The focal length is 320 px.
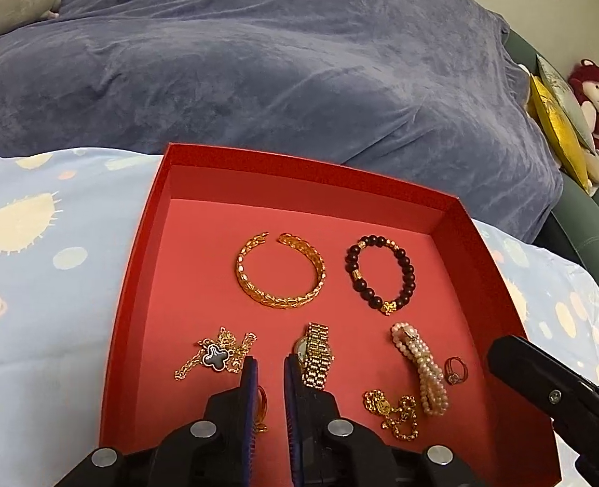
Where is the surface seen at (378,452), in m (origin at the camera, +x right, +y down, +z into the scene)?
(0.020, 0.049, 0.063)

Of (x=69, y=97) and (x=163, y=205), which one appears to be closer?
(x=163, y=205)

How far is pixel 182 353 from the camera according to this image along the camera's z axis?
154 mm

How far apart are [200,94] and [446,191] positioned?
64.2cm

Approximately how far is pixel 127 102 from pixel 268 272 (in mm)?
582

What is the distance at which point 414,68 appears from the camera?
33.89 inches

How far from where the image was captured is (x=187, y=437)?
0.067 metres

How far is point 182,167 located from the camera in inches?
8.22

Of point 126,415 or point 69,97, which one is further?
point 69,97

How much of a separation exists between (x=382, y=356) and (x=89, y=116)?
0.714 meters

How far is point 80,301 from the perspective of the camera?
0.152m

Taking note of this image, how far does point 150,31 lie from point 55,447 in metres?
0.808

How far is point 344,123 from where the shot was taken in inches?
26.41

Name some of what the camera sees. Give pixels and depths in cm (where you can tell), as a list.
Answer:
- small ring (455, 370)
- gold watch (315, 362): 16.5 cm
- dark bead bracelet (379, 274)
- red tray (467, 229): 24.5 cm
- gold pendant chain (392, 413)
- clover-pendant chain (215, 355)

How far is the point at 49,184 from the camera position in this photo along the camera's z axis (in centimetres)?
19.8

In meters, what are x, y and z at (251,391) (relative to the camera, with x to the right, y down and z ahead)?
(-0.015, 0.046, 0.093)

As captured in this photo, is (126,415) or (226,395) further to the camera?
(126,415)

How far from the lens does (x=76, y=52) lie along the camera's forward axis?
479 millimetres
